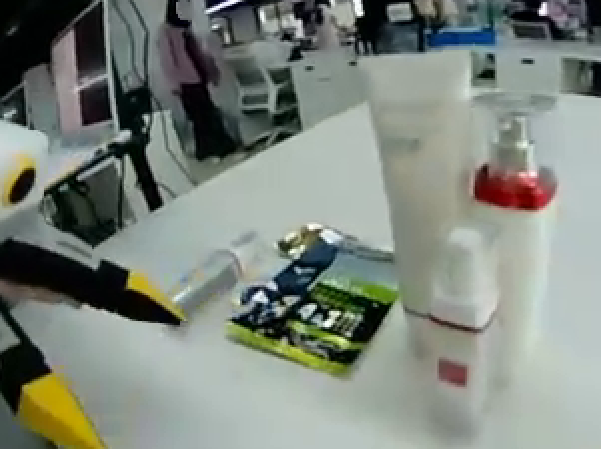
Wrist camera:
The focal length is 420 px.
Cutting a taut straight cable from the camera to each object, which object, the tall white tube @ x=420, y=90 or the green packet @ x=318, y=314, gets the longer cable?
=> the green packet
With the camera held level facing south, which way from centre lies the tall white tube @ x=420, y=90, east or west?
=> west
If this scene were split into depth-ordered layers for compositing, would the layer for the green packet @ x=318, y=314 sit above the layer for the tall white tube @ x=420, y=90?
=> no
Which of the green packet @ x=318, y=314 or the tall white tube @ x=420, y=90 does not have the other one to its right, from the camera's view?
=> the tall white tube
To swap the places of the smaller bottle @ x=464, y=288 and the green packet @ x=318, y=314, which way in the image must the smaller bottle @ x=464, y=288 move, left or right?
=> left
